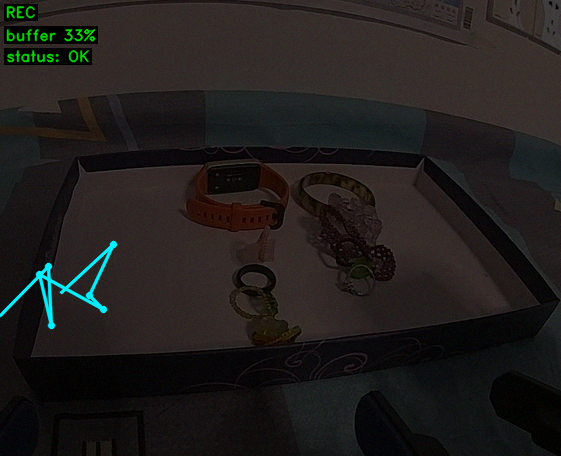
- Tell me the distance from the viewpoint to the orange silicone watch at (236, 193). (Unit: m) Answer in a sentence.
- Seen from the camera, the orange silicone watch at (236, 193) lies at a depth of 0.296 m.
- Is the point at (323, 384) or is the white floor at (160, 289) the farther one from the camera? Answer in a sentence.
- Of the two, the point at (323, 384) and the white floor at (160, 289), the farther is the white floor at (160, 289).
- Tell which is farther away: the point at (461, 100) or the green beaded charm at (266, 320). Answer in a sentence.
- Between the point at (461, 100) and the green beaded charm at (266, 320), the more distant from the lens is the point at (461, 100).
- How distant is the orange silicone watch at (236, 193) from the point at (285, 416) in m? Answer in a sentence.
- The real-world distance between the point at (285, 416) and the orange silicone watch at (236, 193) is approximately 0.180 m.
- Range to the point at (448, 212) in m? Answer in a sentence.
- From the look of it, the point at (448, 212) is 0.316 m from the camera.
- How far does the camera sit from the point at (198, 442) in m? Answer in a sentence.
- Measured from the camera, the point at (198, 442) is 0.139 m away.
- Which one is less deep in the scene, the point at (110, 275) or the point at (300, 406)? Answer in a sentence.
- Looking at the point at (110, 275) and the point at (300, 406), the camera sits closer to the point at (300, 406).
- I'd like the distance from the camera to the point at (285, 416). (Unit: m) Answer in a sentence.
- The z-distance from the camera to the point at (285, 416) is 0.156 m.
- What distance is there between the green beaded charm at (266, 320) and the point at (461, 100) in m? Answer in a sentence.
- A straight line from the green beaded charm at (266, 320) to the point at (461, 100) would be 0.420 m long.
